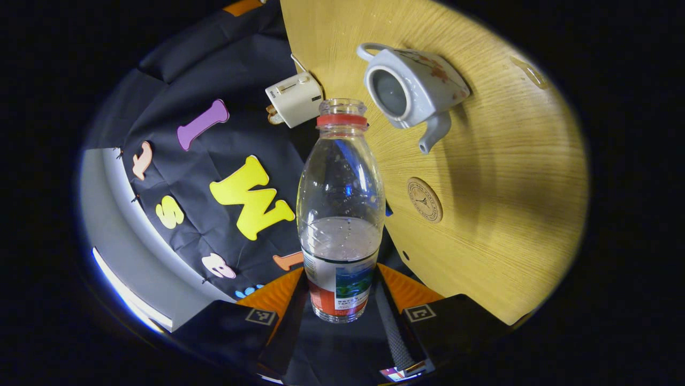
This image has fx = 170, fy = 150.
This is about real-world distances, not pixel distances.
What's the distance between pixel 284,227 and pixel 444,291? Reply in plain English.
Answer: Best guess: 0.679 metres.
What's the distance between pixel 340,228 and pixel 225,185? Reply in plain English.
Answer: Best guess: 0.757 metres.
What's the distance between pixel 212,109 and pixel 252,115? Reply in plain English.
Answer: Best guess: 0.247 metres.
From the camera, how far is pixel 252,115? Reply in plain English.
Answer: Depth: 0.586 metres.
